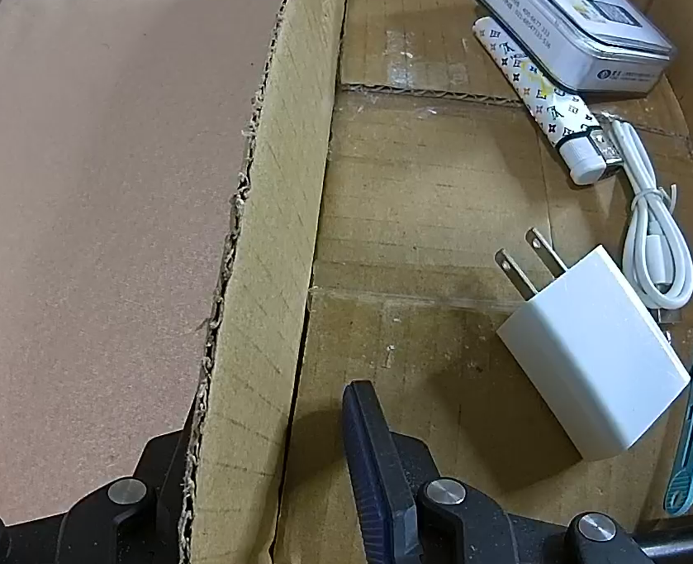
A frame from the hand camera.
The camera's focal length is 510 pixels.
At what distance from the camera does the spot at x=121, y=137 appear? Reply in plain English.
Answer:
175 millimetres, roughly.
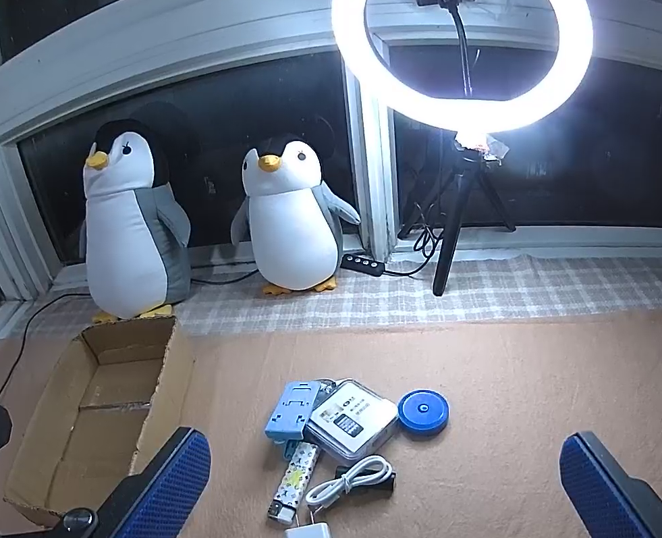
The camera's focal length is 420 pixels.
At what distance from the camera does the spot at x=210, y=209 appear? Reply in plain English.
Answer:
678 millimetres, roughly.
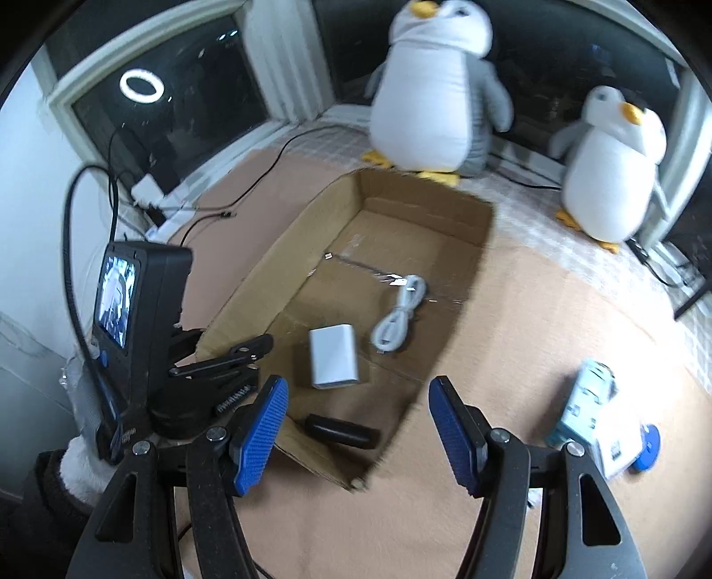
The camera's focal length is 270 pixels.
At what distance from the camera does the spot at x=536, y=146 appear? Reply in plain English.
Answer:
318 millimetres, roughly.
